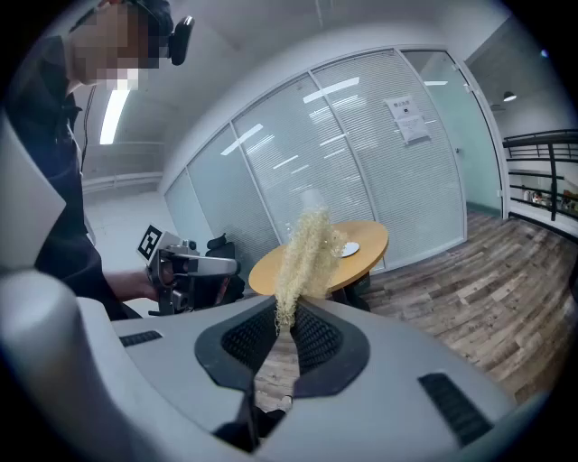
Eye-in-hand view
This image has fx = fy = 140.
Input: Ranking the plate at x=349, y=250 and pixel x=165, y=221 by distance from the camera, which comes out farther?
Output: pixel x=165, y=221
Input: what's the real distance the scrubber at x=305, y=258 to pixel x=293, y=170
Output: approximately 1485 millimeters
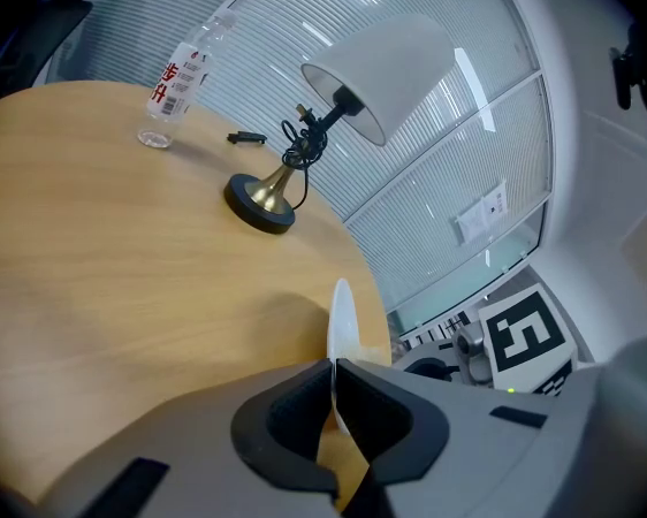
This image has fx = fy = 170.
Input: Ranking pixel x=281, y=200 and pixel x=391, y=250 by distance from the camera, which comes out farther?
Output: pixel x=391, y=250
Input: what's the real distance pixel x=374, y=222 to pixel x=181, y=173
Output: approximately 967 millimeters
